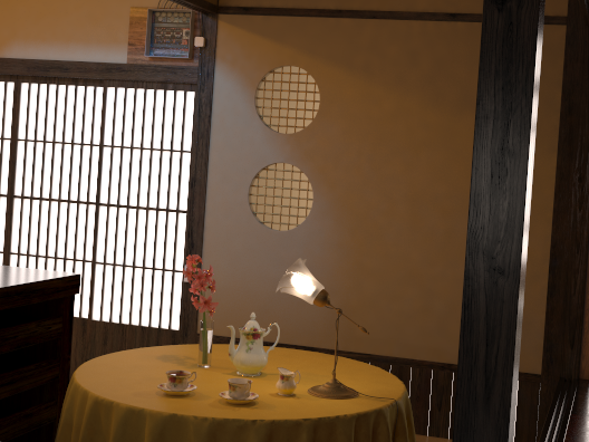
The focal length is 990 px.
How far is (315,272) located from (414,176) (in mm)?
848

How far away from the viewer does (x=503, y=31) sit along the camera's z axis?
180 cm

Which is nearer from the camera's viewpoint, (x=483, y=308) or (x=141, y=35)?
(x=483, y=308)

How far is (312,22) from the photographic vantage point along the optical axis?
19.6 ft

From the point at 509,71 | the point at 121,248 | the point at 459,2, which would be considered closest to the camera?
the point at 509,71

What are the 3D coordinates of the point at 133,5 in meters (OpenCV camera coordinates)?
(-1.03, -1.38, 6.36)

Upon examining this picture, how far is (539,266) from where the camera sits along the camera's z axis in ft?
18.4

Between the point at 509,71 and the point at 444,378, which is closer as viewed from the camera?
the point at 509,71

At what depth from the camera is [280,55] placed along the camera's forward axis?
606 centimetres

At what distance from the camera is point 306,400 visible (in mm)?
3685

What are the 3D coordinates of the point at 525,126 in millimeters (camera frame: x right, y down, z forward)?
(427, -174, 1797)

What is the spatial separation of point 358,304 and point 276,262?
22.7 inches

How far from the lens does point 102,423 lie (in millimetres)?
3570

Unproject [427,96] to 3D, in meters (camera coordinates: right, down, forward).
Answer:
(0.79, -0.73, 5.77)

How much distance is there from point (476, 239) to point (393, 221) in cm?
404

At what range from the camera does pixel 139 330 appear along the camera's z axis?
21.2 feet

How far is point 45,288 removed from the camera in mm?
4453

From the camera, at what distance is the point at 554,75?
218 inches

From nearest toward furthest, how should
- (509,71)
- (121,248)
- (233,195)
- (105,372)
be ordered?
1. (509,71)
2. (105,372)
3. (233,195)
4. (121,248)

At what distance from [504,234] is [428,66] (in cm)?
407

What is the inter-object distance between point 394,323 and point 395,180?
0.85 metres

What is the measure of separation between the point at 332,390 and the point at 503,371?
1.99 meters

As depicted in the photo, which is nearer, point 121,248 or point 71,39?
point 71,39
